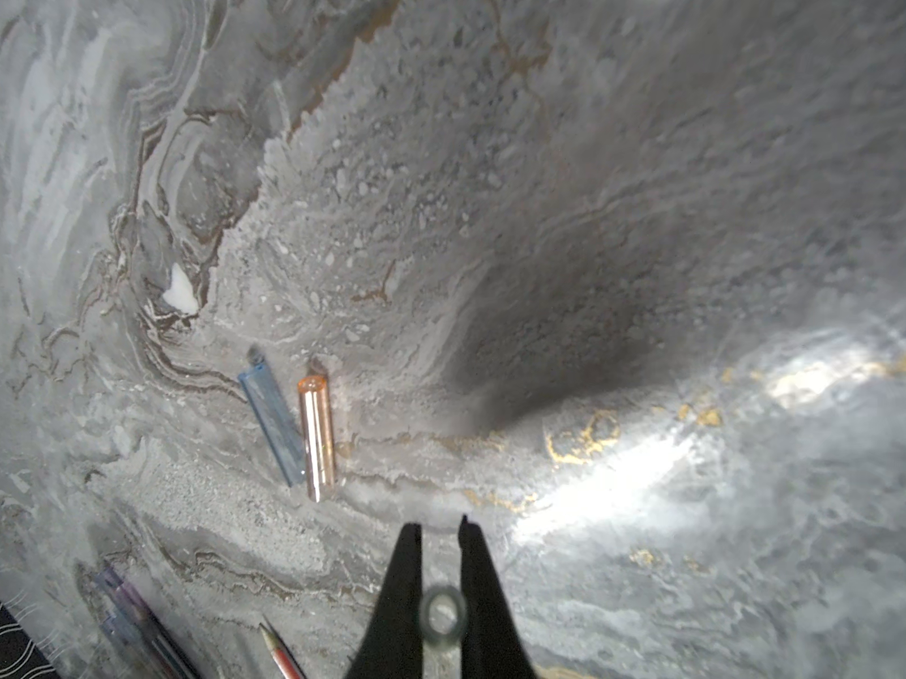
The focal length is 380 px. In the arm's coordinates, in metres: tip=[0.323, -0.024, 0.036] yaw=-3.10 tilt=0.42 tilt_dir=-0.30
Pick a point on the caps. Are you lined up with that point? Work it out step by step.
Caps: at (317, 448)
Going straight down, the gripper lands at: (490, 475)
Error right in the image ≈ -0.066 m
Error up in the image ≈ -0.006 m, ignoring height (the point only appears above the landing spot because of the viewpoint)
Image right, in the arm's axes = (cos(yaw), sin(yaw)) = (cos(-3.10), sin(-3.10)) = (-0.999, -0.042)
Image up, in the arm's axes = (-sin(yaw), cos(yaw)) = (0.042, -0.999)
Move = error right × image right + error up × image up = -0.066 × (-0.999, -0.042) + (-0.006) × (0.042, -0.999) = (0.066, 0.009) m
Goal = tip + move = (0.323, -0.024) + (0.066, 0.009) = (0.389, -0.015) m
Length of the move = √(0.066² + 0.009²) = 0.067 m
Lined up (within 0.02 m)? 0.067 ≥ 0.02, so no
